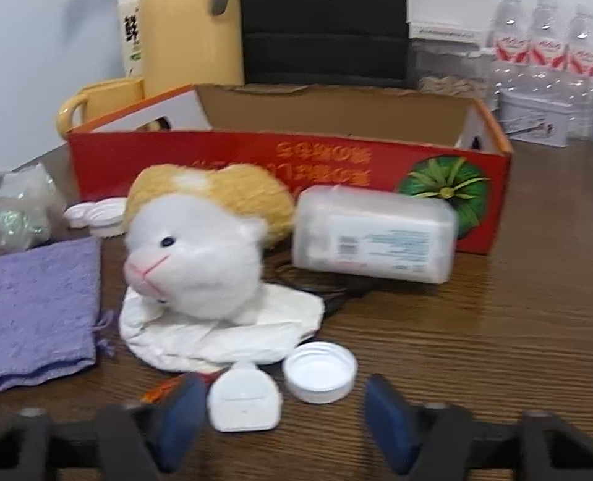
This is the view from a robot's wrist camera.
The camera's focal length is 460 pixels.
<question>Farther one, point [336, 460] or point [245, 357]?</question>
<answer>Point [245, 357]</answer>
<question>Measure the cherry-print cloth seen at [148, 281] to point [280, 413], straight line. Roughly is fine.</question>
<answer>No cherry-print cloth in view</answer>
<question>Do you see a plush toy anywhere? (yes/no)</question>
<answer>Yes</answer>
